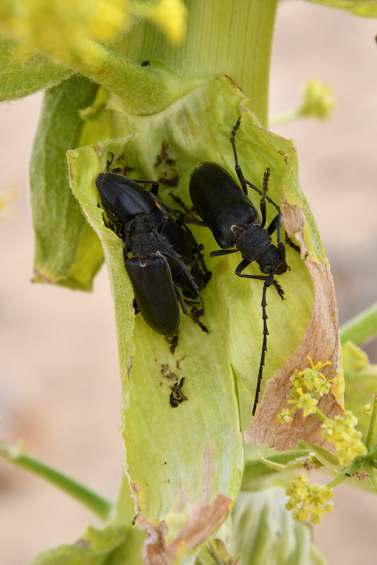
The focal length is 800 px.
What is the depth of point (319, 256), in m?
0.142
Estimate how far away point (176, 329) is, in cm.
15.9
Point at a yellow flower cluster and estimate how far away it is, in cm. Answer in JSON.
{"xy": [306, 390], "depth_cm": 14.1}
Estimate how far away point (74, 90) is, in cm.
17.0
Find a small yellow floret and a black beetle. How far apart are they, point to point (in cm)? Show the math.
Small yellow floret: at (344, 437), depth ≈ 13.8 cm
Black beetle: at (240, 227), depth ≈ 17.0 cm
Gap in the image plane ≈ 4.2 cm
Depth gap = 17.0 − 13.8 = 3.2 cm
Distance = √(gap in the image plane² + depth gap²) = √(4.2² + 3.2²) = 5.3 cm
